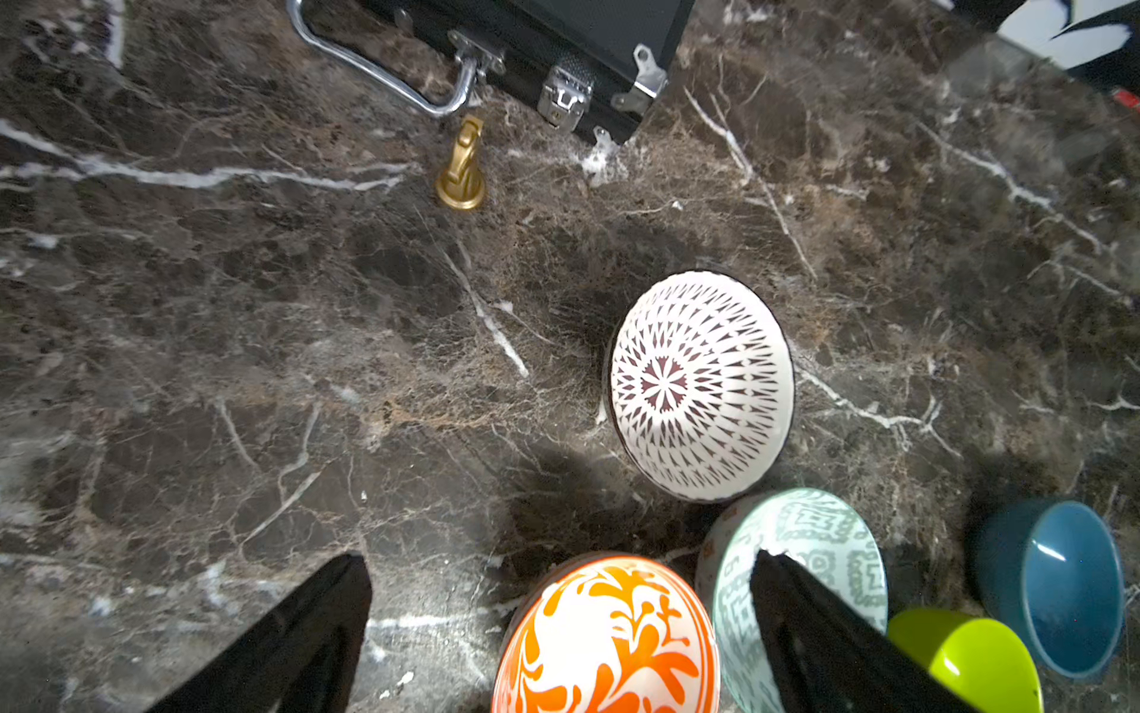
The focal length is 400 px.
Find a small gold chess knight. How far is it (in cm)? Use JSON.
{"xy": [461, 189], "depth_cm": 22.0}
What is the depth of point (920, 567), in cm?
31.1
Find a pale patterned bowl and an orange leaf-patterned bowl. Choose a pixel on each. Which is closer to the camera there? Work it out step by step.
Pale patterned bowl: pixel (702, 387), depth ≈ 23.9 cm
Orange leaf-patterned bowl: pixel (611, 647), depth ≈ 20.5 cm
Depths: 20.5 < 23.9
Closer: orange leaf-patterned bowl
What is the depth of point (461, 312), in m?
0.237
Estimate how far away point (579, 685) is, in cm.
20.0
